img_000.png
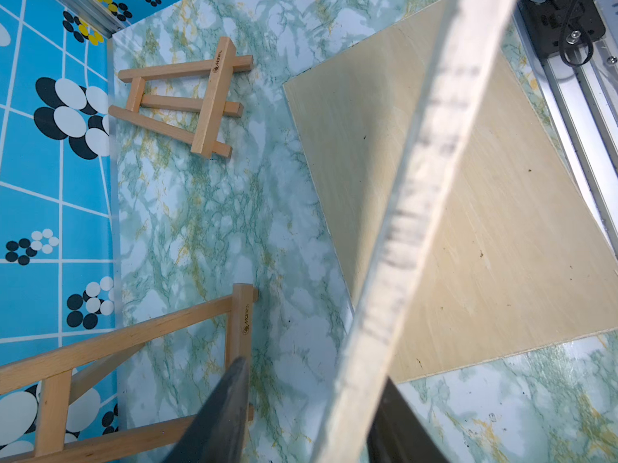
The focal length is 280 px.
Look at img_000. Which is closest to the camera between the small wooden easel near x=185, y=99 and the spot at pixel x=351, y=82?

the spot at pixel x=351, y=82

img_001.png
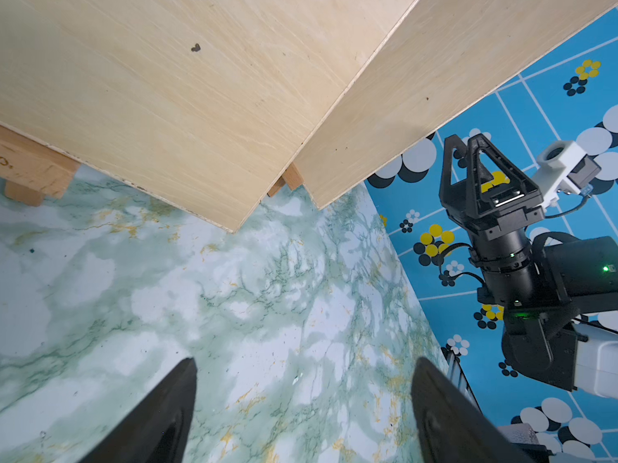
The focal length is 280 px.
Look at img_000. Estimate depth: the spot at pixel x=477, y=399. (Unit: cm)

about 34.8 cm

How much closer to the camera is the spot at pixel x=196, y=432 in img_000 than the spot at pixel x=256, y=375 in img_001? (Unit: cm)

20.5 cm

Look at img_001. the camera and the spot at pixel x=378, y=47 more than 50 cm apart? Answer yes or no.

no

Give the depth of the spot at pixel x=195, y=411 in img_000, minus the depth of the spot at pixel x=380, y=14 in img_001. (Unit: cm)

24.9 cm

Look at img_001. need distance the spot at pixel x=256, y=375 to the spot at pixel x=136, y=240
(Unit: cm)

about 16.0 cm

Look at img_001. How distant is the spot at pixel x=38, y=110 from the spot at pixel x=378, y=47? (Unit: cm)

about 22.6 cm

